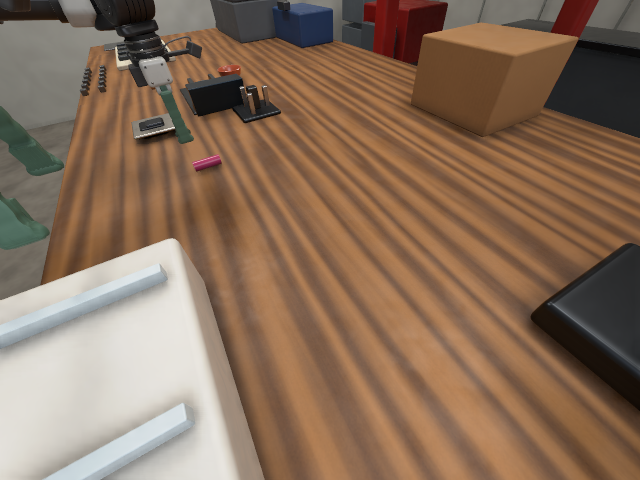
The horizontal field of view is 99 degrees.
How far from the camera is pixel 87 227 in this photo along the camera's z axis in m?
0.59

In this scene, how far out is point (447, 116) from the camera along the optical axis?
2.747 feet

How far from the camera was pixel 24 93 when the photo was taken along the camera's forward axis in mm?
2947

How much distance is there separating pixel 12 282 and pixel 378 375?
7.392 ft

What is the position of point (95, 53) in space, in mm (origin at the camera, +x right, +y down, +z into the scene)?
(-1475, -1226, 1787)

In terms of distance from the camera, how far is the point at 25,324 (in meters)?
0.28

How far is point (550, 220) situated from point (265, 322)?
1.881 feet

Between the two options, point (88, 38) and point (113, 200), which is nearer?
point (113, 200)

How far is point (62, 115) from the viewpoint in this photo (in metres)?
3.20

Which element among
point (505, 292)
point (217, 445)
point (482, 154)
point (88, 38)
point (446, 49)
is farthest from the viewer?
point (88, 38)

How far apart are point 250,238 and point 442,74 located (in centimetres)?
73.9

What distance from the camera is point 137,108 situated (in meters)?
1.07

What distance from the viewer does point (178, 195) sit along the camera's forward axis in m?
0.66

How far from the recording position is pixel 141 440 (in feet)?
0.68

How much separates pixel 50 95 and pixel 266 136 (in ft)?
12.59

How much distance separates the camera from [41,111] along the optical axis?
3.10m

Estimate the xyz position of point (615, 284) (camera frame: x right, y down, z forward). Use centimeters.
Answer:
(40.8, 6.1, 37.5)

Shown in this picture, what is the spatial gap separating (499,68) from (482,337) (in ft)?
2.14

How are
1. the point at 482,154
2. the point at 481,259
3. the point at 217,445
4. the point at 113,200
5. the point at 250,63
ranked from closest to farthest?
the point at 217,445 < the point at 481,259 < the point at 113,200 < the point at 482,154 < the point at 250,63

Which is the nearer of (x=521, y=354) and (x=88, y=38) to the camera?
(x=521, y=354)

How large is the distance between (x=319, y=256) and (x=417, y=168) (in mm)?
369

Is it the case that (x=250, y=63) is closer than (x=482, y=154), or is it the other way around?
(x=482, y=154)

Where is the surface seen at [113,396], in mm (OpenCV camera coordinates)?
(-188, 142, 247)
